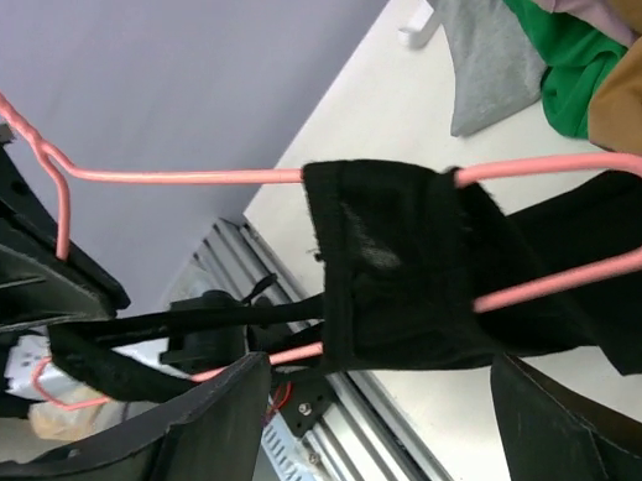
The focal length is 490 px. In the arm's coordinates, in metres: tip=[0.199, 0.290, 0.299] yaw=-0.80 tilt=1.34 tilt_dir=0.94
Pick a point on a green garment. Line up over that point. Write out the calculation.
Green garment: pixel (579, 55)
Spot straight below the gripper: (608, 451)
Error right in the picture ~ 0.052 m, ignoring height (the point only appears left of the landing spot because of the viewpoint)
Error up in the picture ~ 0.315 m
Picture right, in the arm's axes = (cos(yaw), sin(yaw)) = (cos(-0.80), sin(-0.80)) = (0.697, -0.717)
Picture up, in the arm's axes = (-sin(yaw), cos(yaw)) = (0.717, 0.697)
Move = error right * picture right + error up * picture up = 0.052 * (0.697, -0.717) + 0.315 * (0.717, 0.697) = (0.262, 0.182) m
Target = tip + move = (0.199, 0.290) + (0.262, 0.182) = (0.461, 0.472) m
Length of the move = sqrt(0.262**2 + 0.182**2) = 0.319 m
Lined up already (within 0.02 m)? 0.319 >= 0.02, so no
